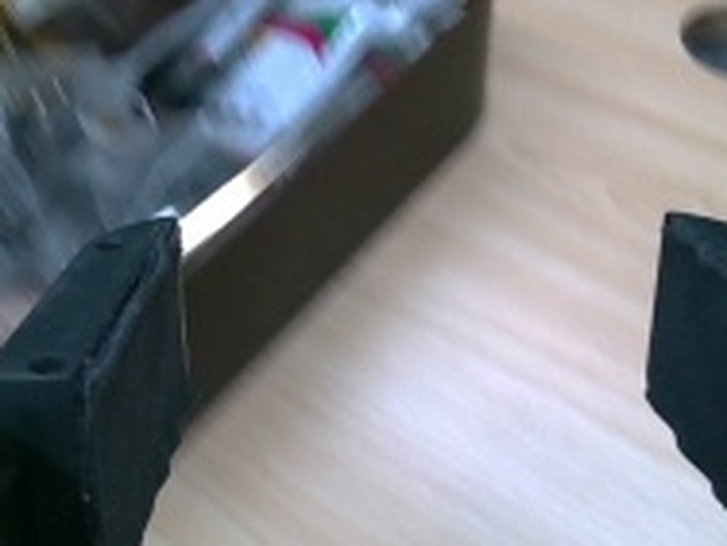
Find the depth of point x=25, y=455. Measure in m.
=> 0.07 m
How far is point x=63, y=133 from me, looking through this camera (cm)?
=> 24 cm
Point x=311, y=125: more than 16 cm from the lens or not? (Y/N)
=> Y
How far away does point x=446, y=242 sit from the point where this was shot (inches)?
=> 11 in
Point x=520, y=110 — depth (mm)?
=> 311 mm
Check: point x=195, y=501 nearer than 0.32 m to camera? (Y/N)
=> Y
